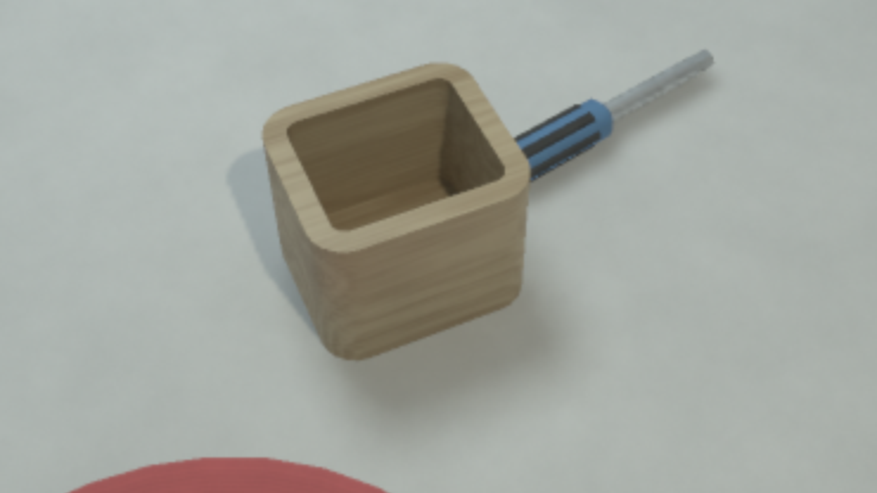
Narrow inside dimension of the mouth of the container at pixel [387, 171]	2.1 inches
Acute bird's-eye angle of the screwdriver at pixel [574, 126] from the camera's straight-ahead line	55 degrees
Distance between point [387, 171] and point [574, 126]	3.2 inches
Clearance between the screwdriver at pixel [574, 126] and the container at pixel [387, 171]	0.2 inches
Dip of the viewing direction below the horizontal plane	52 degrees
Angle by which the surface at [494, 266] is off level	90 degrees
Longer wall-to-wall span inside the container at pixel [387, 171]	2.5 inches
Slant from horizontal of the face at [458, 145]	90 degrees
